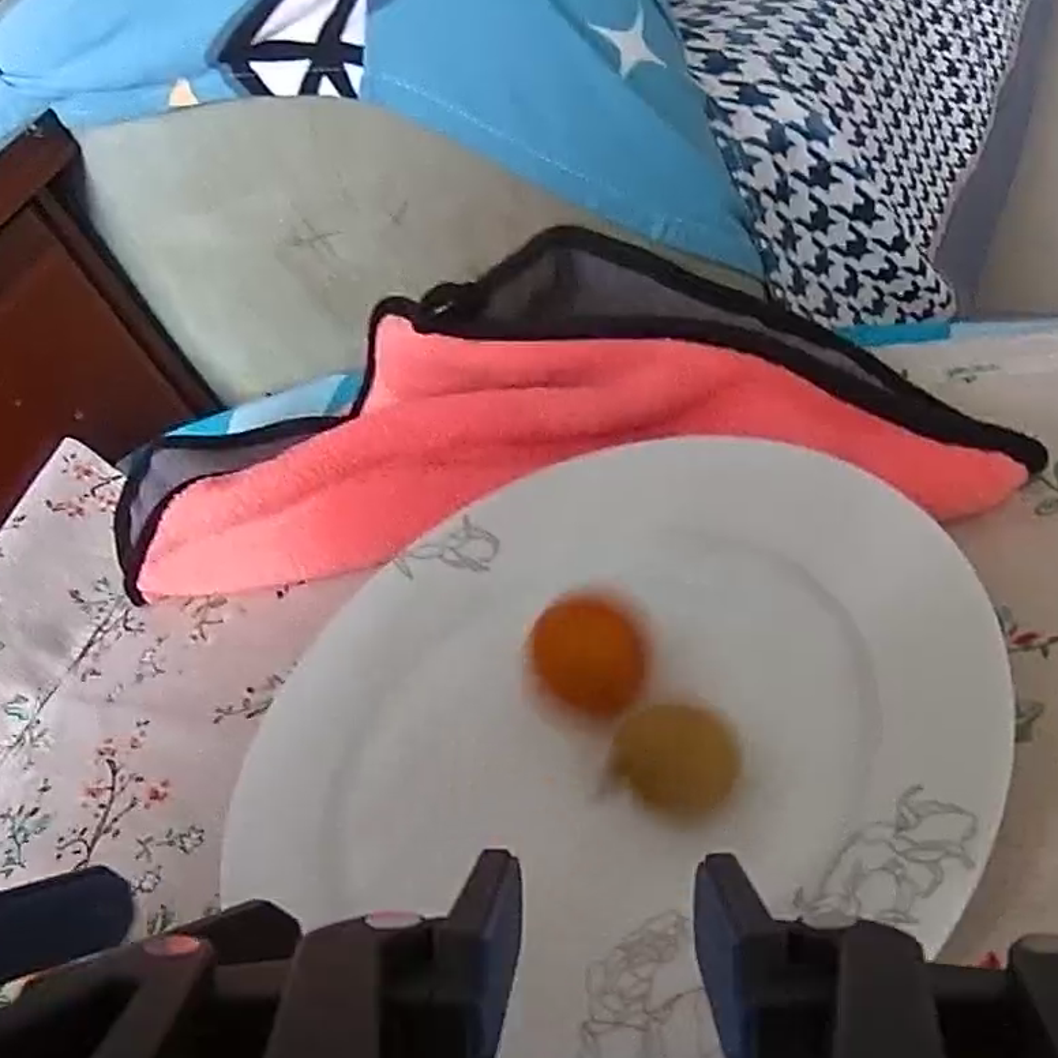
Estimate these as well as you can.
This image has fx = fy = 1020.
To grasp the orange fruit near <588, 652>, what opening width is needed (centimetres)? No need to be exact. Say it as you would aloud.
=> Three centimetres
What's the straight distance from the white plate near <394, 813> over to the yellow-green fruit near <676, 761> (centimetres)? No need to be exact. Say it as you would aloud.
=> Eight centimetres
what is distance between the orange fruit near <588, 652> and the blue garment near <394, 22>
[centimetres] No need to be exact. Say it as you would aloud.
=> Twenty-three centimetres
